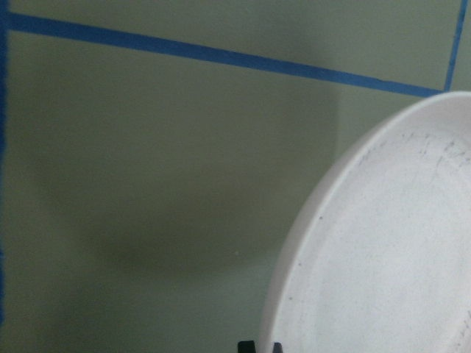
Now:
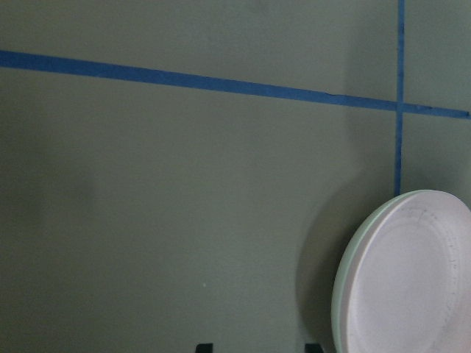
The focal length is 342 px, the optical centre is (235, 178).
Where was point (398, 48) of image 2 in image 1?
[454, 35]
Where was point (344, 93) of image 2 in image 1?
[394, 79]
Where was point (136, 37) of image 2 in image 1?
[203, 13]
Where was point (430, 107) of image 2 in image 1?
out of view
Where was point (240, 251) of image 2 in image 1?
[278, 226]
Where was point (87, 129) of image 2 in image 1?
[152, 104]
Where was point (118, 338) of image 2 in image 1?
[166, 294]
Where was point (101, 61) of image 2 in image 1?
[169, 37]
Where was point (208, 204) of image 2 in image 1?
[254, 182]
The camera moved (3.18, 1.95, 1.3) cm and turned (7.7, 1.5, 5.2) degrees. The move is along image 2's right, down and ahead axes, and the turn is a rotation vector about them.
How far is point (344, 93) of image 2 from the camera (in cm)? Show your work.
In image 1: (394, 79)
Lens distortion: small
Without the rotation = (394, 79) rotated by (-7.7, -1.5, -5.2) degrees = (371, 115)
Parallax in x = 371 − 344 = 27 px
Pixels from centre = 371 − 235 = 136 px
Depth = (focal length × move right − pixels from centre × move ahead) ÷ parallax = (342 × 3.18 − 136 × 1.3) ÷ 27 = (1087.56 − 176.8) ÷ 27 = 910.76 ÷ 27 = 33.7 cm
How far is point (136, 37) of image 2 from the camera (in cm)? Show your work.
In image 1: (203, 13)
Lens distortion: small
Without the rotation = (203, 13) rotated by (-7.7, -1.5, -5.2) degrees = (184, 70)
Parallax in x = 184 − 136 = 48 px
Pixels from centre = 184 − 235 = -51 px
Depth = (focal length × move right − pixels from centre × move ahead) ÷ parallax = (342 × 3.18 − (-51) × 1.3) ÷ 48 = (1087.56 − (-66.3)) ÷ 48 = 1153.86 ÷ 48 = 24.0 cm
